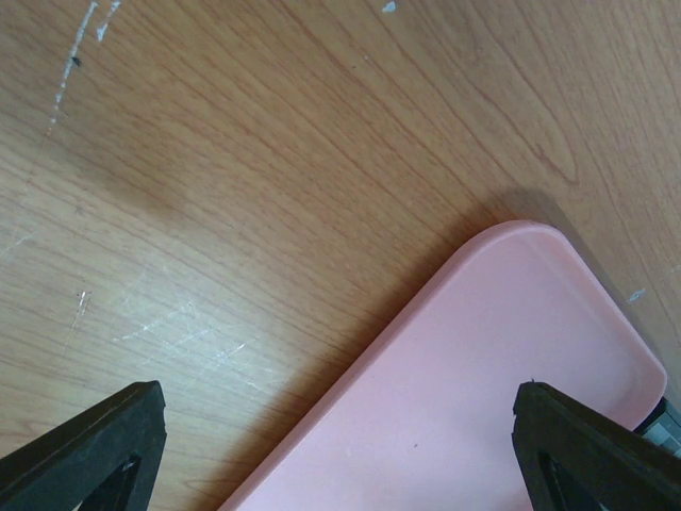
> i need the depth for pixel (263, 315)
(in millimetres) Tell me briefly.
Roughly 152 millimeters from the viewpoint.
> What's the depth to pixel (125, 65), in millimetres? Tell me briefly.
Estimated at 103 millimeters.
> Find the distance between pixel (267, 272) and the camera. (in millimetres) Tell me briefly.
Roughly 144 millimeters.
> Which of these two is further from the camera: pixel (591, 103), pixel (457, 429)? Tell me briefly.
Pixel (457, 429) is deeper.
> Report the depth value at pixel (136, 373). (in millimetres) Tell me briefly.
It's roughly 145 millimeters from the lens.
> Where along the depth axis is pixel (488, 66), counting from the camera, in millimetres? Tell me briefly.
I'd estimate 136 millimeters.
